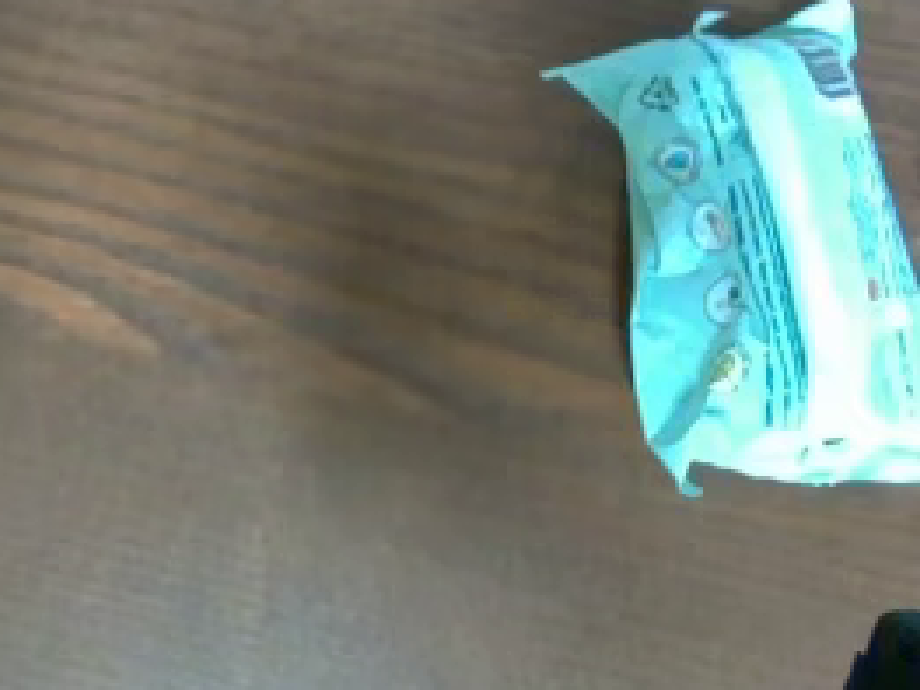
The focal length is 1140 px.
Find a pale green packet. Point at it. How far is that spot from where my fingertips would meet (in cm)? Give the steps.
Where the fingertips would meet: at (282, 682), depth ≈ 9.5 cm
Pale green packet: at (792, 387), depth ≈ 24.7 cm
Forward = object depth − fingertip depth = 24.7 − 9.5 = 15.2 cm
Right of the fingertips ≈ 11.0 cm
Down from the fingertips ≈ -1.0 cm
Straight-line distance = √(forward² + right² + down²) = √(15.2² + 11.0² + (-1.0)²) = 18.8 cm
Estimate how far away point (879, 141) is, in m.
0.30
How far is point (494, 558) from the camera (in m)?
0.28
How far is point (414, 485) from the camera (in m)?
0.28
